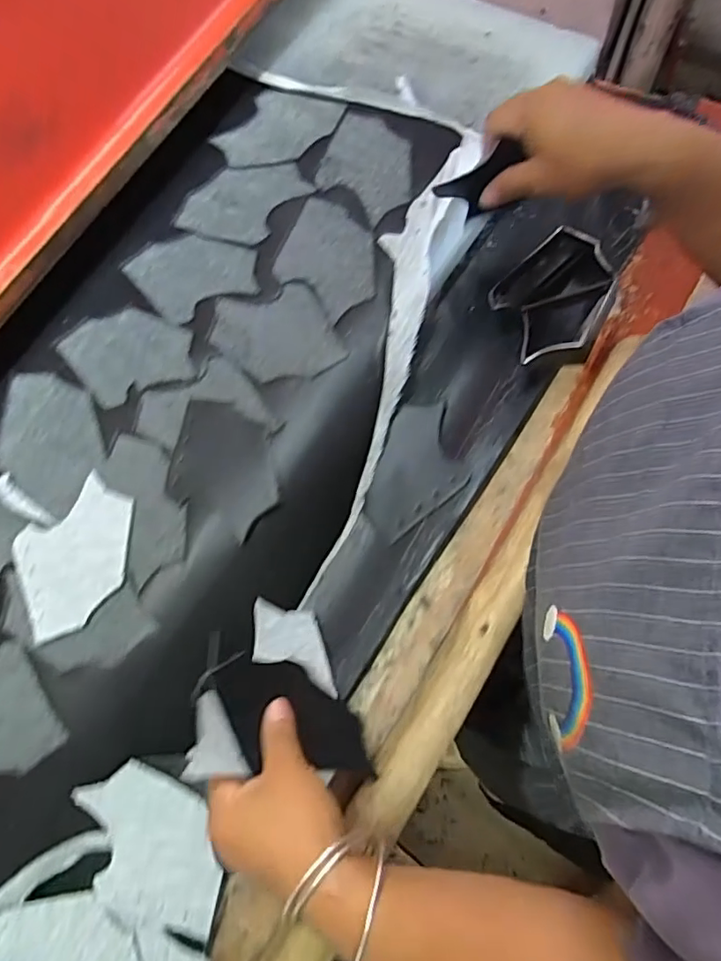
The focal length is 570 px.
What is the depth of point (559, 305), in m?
0.51
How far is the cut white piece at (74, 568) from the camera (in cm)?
50.5
